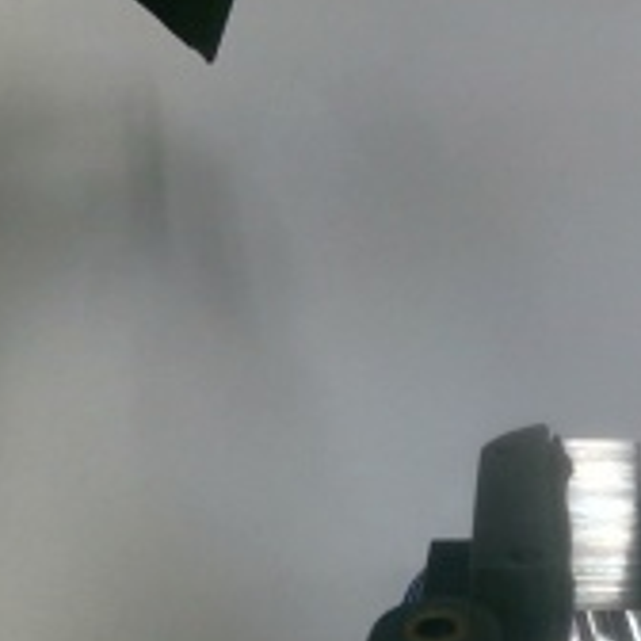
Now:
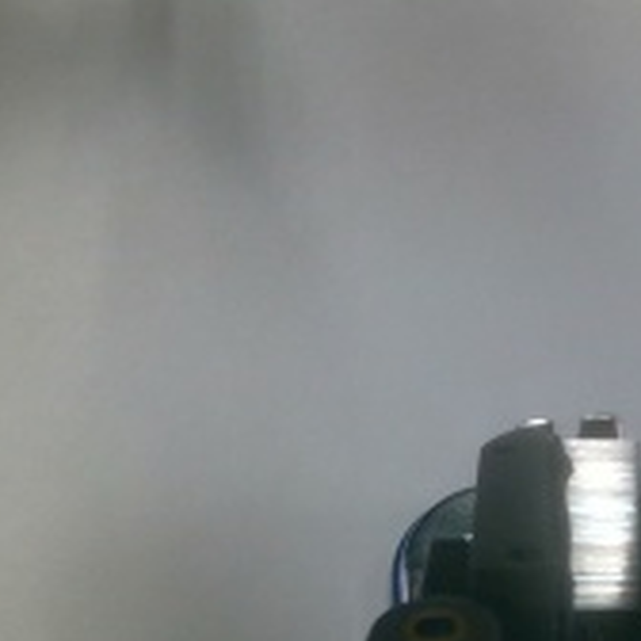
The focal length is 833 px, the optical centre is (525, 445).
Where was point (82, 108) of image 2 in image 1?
[105, 259]
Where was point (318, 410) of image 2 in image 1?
[327, 498]
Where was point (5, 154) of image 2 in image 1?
[45, 303]
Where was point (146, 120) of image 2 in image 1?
[161, 266]
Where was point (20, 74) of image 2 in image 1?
[49, 233]
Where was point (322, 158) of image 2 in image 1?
[310, 290]
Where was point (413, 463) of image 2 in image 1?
[408, 535]
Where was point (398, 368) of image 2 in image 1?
[389, 459]
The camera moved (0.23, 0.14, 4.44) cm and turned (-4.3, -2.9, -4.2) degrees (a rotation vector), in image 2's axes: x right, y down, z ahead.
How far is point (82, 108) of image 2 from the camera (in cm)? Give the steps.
Same point in image 1: (105, 259)
Lens distortion: small
With the camera's turn undone = (105, 259) rotated by (4.3, 2.9, 4.2) degrees = (165, 168)
Disparity in x = 165 - 82 = 83 px
Pixels from centre = 165 - 525 = -360 px
Depth = (focal length * move right - pixels from centre * move ahead) / disparity = (833 * 0.23 - (-360) * 4.44) / 83 = (191.59 - (-1598.4)) / 83 = 1789.99 / 83 = 21.6 cm
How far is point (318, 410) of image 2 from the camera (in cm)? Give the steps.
Same point in image 1: (327, 498)
Lens distortion: small
With the camera's turn undone = (327, 498) rotated by (4.3, 2.9, 4.2) degrees = (370, 422)
Disparity in x = 370 - 318 = 52 px
Pixels from centre = 370 - 525 = -155 px
Depth = (focal length * move right - pixels from centre * move ahead) / disparity = (833 * 0.23 - (-155) * 4.44) / 52 = (191.59 - (-688.2)) / 52 = 879.79 / 52 = 16.9 cm
